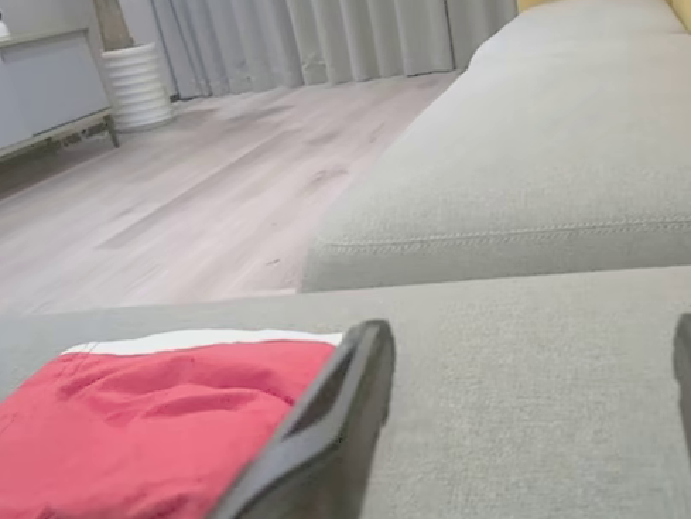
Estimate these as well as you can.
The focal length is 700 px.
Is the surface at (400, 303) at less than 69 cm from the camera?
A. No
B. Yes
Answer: B. Yes
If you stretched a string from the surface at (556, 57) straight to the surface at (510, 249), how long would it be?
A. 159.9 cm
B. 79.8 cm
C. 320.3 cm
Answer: B. 79.8 cm
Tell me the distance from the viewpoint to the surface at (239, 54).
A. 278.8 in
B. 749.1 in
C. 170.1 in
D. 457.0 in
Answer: C. 170.1 in
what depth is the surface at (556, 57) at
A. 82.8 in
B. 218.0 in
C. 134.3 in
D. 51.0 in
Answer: D. 51.0 in
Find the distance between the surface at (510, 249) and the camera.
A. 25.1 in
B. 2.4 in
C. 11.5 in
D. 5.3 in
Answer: A. 25.1 in
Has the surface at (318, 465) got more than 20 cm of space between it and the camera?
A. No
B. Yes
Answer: A. No
